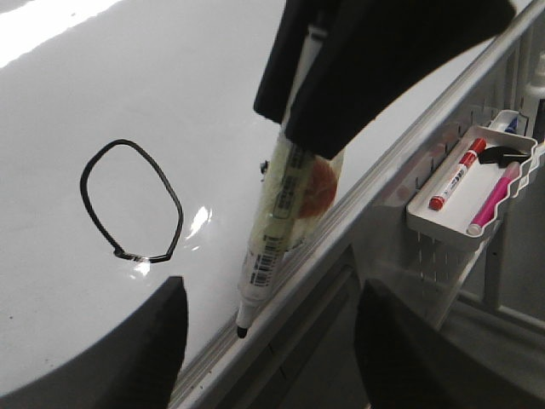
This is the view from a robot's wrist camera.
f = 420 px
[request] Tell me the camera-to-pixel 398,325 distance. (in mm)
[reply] approx. 88 millimetres
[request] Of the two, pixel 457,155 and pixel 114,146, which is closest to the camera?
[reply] pixel 114,146
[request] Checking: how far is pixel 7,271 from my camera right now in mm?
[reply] approx. 216 millimetres
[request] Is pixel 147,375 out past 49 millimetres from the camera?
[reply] yes
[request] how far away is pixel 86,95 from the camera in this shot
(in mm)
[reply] approx. 255 millimetres
